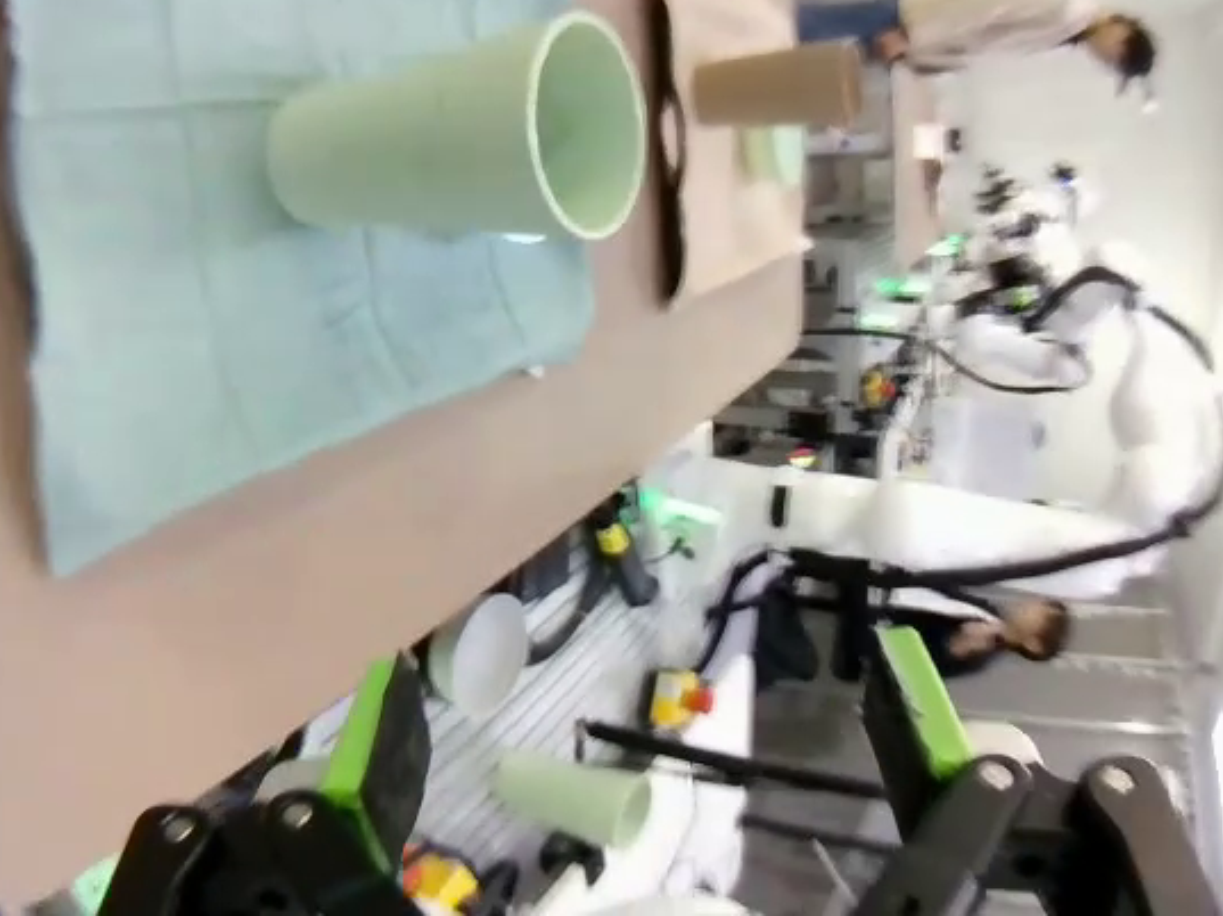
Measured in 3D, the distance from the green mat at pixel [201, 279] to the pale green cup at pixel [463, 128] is 5.5 inches.
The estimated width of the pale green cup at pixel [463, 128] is 2.8 inches.
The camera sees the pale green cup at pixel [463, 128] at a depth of 11.3 inches.
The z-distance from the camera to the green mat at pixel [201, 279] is 13.2 inches.
